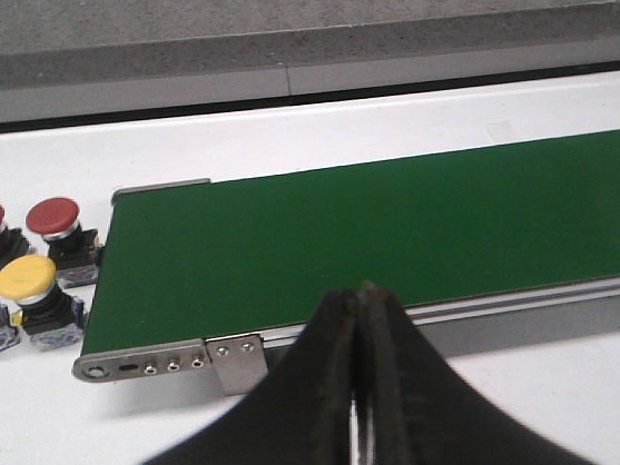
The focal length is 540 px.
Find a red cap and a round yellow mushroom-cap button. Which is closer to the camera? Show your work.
Red cap: pixel (51, 216), depth ~ 41.9 cm
Round yellow mushroom-cap button: pixel (27, 277), depth ~ 37.6 cm
Comparison: 37.6 < 41.9
Closer to the camera: round yellow mushroom-cap button
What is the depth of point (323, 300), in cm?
10.9
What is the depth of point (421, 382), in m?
0.080
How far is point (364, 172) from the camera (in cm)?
45.4
